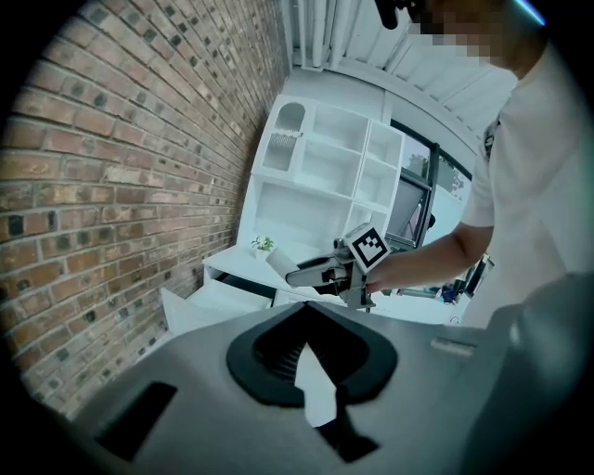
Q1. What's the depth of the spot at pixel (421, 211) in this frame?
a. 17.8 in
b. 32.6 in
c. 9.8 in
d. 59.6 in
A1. d.

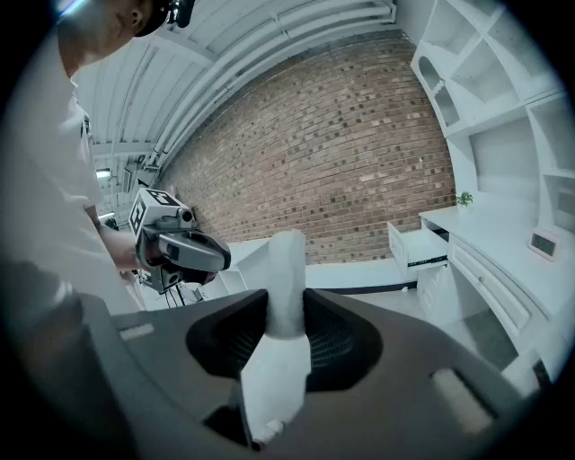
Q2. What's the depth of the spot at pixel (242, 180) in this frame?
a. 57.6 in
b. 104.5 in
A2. a.

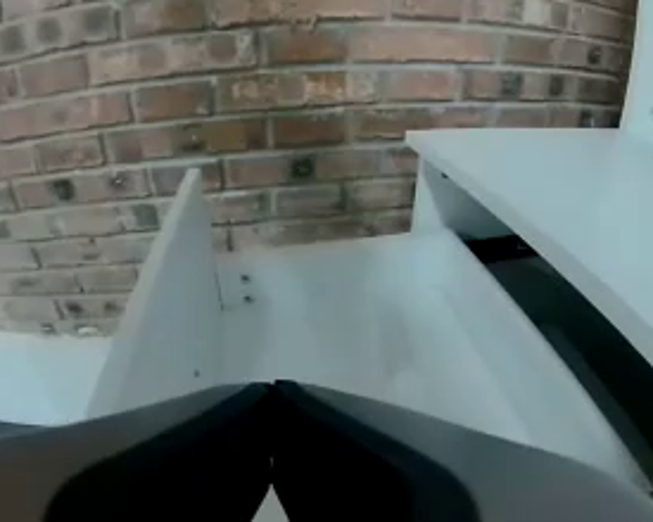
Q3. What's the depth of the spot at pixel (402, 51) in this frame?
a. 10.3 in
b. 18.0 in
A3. b.

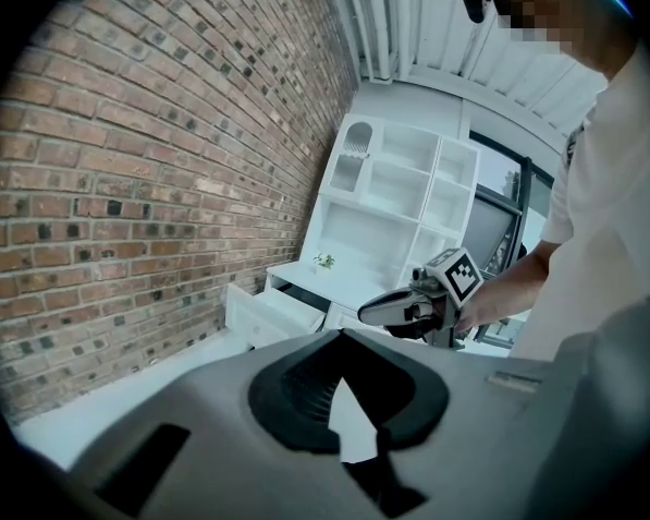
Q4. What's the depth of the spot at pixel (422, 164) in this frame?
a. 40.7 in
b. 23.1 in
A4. a.

